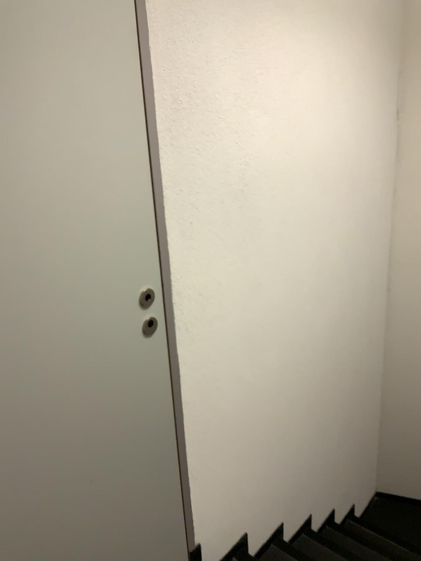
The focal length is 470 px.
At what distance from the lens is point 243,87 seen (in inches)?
56.8

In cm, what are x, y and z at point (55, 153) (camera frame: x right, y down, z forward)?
(-33, -26, 101)

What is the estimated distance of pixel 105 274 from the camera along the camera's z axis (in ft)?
3.83

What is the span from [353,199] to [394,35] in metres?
0.84

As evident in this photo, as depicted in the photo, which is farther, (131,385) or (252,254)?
(252,254)

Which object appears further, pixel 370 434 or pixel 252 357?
pixel 370 434

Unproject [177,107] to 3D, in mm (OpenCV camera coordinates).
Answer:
(-85, -446, 1257)

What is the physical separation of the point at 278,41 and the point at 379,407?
228 cm

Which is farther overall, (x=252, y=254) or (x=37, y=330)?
(x=252, y=254)

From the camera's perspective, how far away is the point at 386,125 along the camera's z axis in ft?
7.64

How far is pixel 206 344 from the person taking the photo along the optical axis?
4.98 feet

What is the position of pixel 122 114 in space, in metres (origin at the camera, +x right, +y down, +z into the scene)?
(-0.21, -0.39, 1.13)

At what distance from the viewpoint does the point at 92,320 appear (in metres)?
1.16

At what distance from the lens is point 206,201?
4.61ft

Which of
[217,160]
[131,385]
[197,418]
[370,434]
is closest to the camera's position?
[131,385]

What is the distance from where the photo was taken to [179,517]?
1.55 meters

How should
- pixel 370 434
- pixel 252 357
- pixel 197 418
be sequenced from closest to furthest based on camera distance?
pixel 197 418
pixel 252 357
pixel 370 434

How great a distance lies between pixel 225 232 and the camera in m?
1.50

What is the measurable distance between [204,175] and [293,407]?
115 cm

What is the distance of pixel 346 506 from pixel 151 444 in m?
1.88

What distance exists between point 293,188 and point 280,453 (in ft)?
3.66

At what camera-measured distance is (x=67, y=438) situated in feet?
3.78

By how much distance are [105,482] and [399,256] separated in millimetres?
1975
